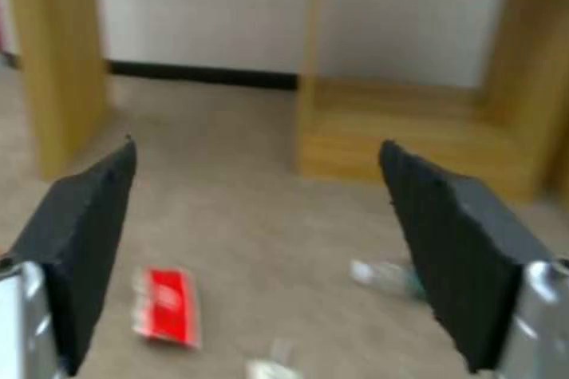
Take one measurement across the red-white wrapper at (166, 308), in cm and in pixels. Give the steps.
Actual size ≈ 12.0 cm
Edge pixels: (166, 270), (166, 341)
Size in the image = 341 - 270 = 71 px
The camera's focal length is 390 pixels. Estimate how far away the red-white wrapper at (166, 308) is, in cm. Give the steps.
Distance = focal length × actual size / size in the image = 390 × 12.0 / 71 = 65.9 cm
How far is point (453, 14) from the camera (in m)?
1.274
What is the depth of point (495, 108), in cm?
108.8
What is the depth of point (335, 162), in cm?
100.4
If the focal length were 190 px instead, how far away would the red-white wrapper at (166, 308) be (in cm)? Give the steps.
Distance = focal length × actual size / size in the image = 190 × 12.0 / 71 = 32.1 cm
